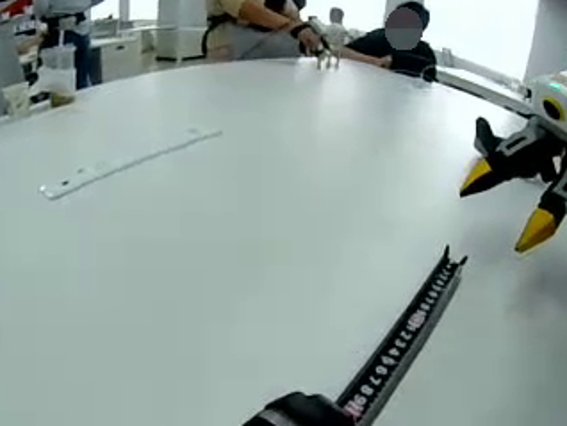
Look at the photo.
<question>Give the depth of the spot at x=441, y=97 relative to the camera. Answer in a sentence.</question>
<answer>I'd say 135.4 centimeters.</answer>
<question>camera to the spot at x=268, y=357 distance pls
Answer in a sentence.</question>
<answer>The camera is 24.3 centimeters from the spot at x=268, y=357.</answer>
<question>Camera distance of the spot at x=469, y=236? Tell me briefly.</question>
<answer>42.2 centimeters.</answer>
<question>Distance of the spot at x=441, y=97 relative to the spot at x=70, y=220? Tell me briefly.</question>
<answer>Around 138.4 centimeters, point to point.</answer>
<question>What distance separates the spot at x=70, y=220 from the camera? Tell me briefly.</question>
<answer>36.2 centimeters.</answer>
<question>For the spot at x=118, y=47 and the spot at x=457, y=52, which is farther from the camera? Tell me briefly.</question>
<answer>The spot at x=457, y=52, I'd say.</answer>
